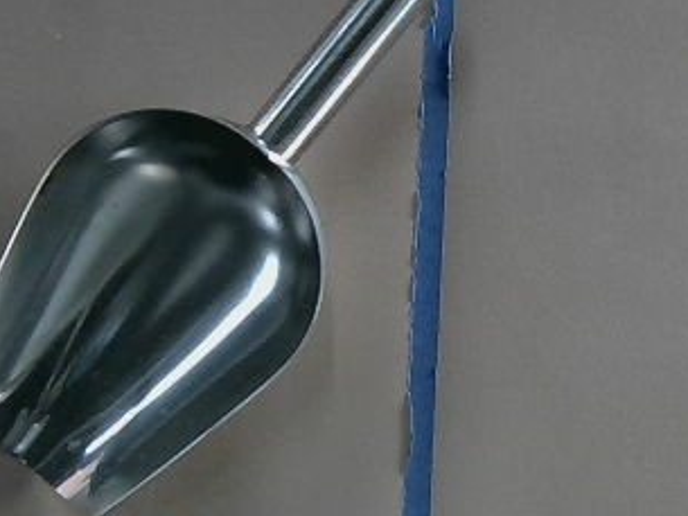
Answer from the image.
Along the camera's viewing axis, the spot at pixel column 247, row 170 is 13.1 inches out.
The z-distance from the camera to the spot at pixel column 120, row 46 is 14.9 inches.
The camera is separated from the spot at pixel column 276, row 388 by 14.8 inches.
